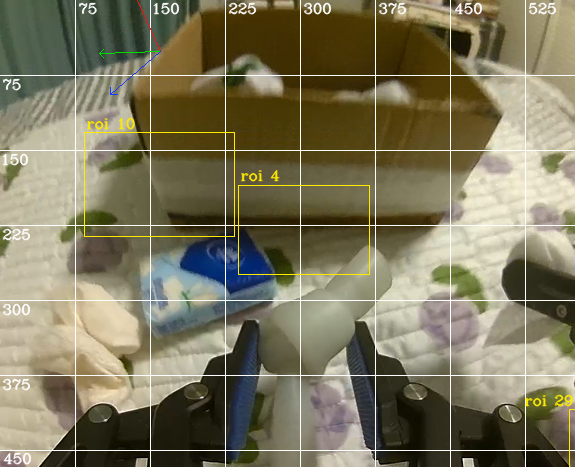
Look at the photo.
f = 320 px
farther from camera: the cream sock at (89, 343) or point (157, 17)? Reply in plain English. My answer is point (157, 17).
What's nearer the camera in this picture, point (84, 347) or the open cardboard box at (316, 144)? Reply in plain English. Point (84, 347).
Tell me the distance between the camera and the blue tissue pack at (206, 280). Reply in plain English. Around 6.5 in.
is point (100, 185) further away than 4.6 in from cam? yes
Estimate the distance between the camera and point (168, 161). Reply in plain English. Point (168, 161) sits about 6.8 in away.
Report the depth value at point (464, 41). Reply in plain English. About 70.7 in from the camera.
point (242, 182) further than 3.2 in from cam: yes
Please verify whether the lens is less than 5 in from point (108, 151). no
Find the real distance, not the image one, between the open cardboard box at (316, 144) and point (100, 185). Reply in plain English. Somewhere around 7.8 in.
